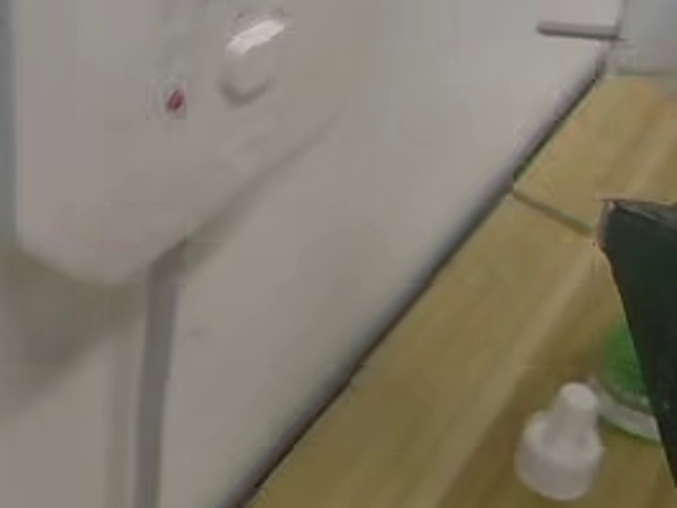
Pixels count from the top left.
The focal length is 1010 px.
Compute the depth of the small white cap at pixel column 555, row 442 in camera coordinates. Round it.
Around 0.37 m.
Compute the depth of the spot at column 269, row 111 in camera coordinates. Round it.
Around 0.19 m.
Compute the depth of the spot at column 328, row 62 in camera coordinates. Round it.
Around 0.21 m.
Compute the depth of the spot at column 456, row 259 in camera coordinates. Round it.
Around 0.48 m.
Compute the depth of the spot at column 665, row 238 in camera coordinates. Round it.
Around 0.09 m.
